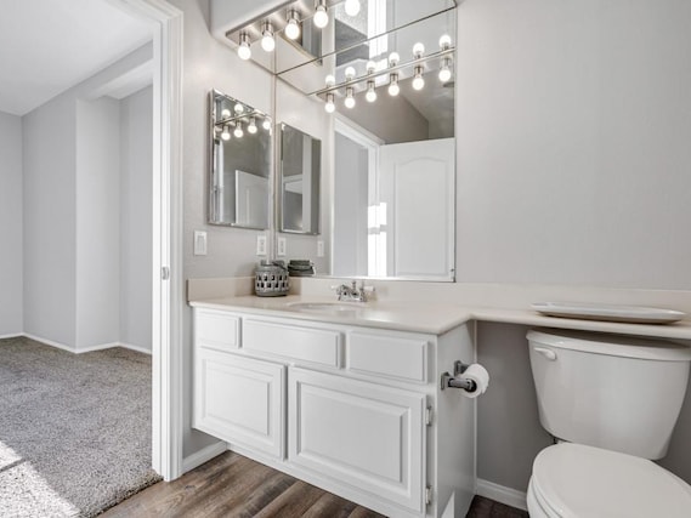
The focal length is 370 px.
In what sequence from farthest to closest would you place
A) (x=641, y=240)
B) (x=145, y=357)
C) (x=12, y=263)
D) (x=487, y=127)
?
(x=12, y=263)
(x=145, y=357)
(x=487, y=127)
(x=641, y=240)

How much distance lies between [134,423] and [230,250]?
1.18 metres

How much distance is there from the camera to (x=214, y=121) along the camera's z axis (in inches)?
70.8

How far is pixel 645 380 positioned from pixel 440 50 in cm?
148

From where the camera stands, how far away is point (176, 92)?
162 centimetres

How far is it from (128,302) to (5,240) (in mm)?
1756

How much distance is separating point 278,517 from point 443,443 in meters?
0.72

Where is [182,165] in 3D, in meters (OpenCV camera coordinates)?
(-0.74, -0.42, 1.65)

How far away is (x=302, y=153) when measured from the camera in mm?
2177

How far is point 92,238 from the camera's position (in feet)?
11.7

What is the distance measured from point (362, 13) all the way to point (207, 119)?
0.92 meters

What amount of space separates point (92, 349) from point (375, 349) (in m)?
3.57

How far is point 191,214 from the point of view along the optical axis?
1693 mm

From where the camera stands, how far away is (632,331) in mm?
1067

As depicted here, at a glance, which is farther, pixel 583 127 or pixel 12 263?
pixel 12 263

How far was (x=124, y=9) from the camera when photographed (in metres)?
1.48

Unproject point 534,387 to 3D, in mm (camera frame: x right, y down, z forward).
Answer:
(715, 486, 1391)

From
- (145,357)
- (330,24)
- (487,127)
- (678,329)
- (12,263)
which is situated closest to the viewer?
(678,329)

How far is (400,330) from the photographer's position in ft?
3.74

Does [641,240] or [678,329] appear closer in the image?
[678,329]

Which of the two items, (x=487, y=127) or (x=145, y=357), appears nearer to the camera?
(x=487, y=127)

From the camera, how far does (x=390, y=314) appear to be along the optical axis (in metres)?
1.31

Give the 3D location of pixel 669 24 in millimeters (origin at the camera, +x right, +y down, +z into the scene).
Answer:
(1069, -774, 1220)
